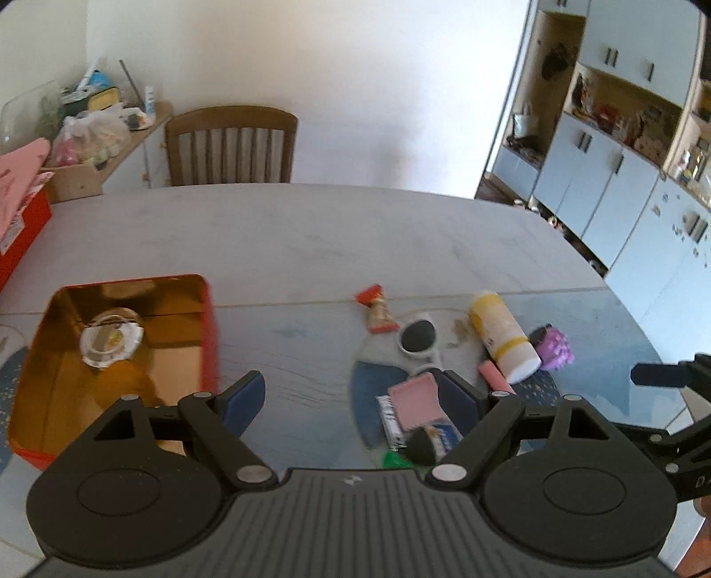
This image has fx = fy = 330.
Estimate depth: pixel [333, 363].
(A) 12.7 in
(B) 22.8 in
A
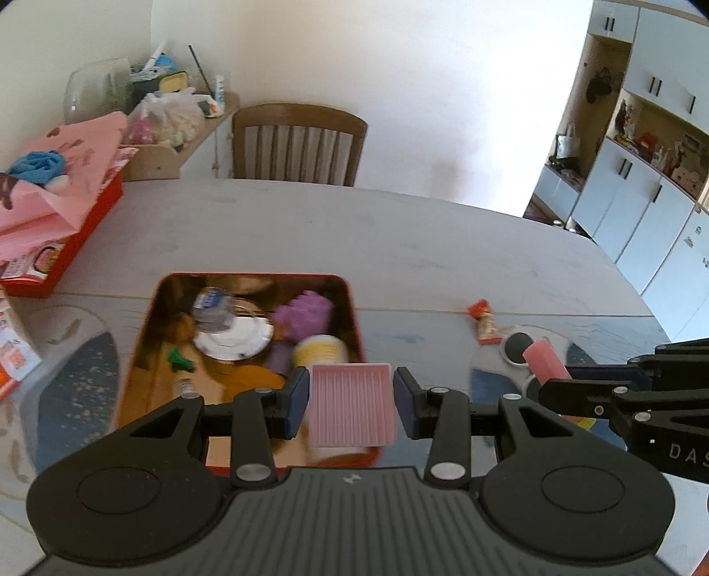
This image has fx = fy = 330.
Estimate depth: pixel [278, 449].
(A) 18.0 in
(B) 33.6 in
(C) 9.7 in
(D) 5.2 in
C
